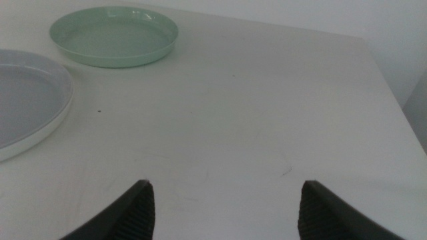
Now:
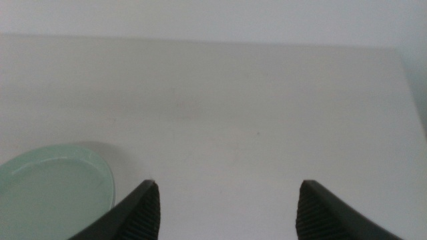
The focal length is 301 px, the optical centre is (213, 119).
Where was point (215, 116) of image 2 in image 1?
[188, 55]
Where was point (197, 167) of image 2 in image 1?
[164, 87]
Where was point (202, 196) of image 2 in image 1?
[166, 109]
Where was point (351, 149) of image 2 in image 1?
[321, 92]
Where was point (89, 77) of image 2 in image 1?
[57, 10]
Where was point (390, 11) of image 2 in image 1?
out of view
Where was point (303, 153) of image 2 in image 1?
[275, 90]
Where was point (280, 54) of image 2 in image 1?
[256, 24]
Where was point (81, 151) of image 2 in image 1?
[35, 59]
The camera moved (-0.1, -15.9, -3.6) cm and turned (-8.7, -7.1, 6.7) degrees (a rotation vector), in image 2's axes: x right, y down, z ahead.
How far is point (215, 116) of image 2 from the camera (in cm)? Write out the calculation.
Match in image 1: (188, 55)
Lens distortion: small
Corrected for the turn = (188, 55) rotated by (8.7, 7.1, -6.7) degrees = (215, 7)
Disparity in y = 7 - 116 = -109 px
Pixels from centre = 7 - 119 = -112 px
Depth = (focal length * move down - pixels from centre * move ahead) / disparity = (301 * (-15.9) - (-112) * (-3.6)) / (-109) = (-4785.9 - 403.2) / (-109) = -5189.1 / (-109) = 47.6 cm
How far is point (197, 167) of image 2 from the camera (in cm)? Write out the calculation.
Match in image 1: (164, 87)
Lens distortion: small
Corrected for the turn = (164, 87) rotated by (8.7, 7.1, -6.7) degrees = (195, 44)
Disparity in y = 44 - 167 = -123 px
Pixels from centre = 44 - 119 = -75 px
Depth = (focal length * move down - pixels from centre * move ahead) / disparity = (301 * (-15.9) - (-75) * (-3.6)) / (-123) = (-4785.9 - 270) / (-123) = -5055.9 / (-123) = 41.1 cm
